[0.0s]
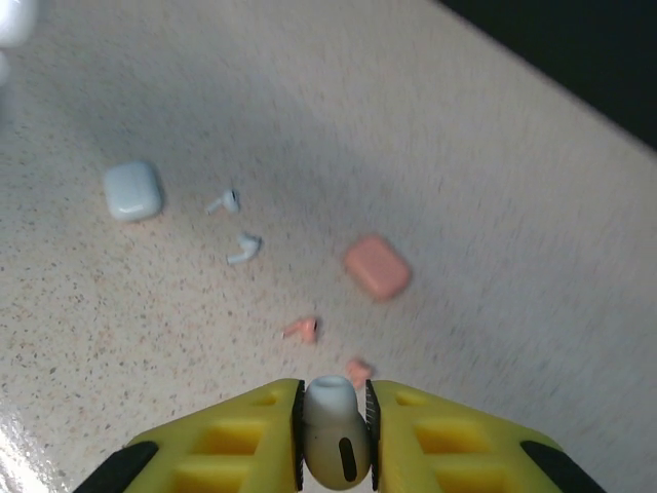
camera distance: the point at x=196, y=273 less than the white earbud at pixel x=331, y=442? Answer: Nope
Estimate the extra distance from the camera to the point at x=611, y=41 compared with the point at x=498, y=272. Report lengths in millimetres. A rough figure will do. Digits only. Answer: 70
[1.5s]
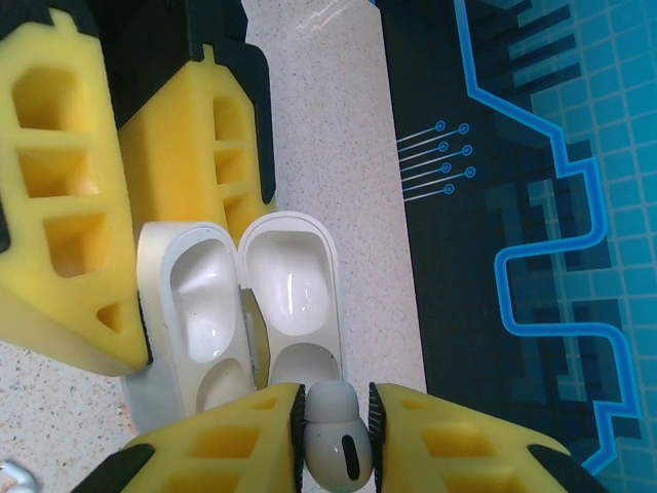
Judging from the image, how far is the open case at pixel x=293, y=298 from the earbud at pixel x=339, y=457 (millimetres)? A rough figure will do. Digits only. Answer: 34
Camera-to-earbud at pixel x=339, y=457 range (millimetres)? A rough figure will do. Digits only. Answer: 80
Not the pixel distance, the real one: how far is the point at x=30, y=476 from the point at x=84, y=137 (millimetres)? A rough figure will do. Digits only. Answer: 330
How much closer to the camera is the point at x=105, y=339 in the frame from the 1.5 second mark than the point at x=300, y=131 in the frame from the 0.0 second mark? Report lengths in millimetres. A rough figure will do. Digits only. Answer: 366
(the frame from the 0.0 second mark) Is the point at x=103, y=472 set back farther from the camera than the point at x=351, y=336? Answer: Nope
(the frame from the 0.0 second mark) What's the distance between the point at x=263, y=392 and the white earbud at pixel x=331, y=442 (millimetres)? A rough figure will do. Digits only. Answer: 17
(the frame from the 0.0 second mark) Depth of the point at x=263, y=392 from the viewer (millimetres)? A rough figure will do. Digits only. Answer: 82
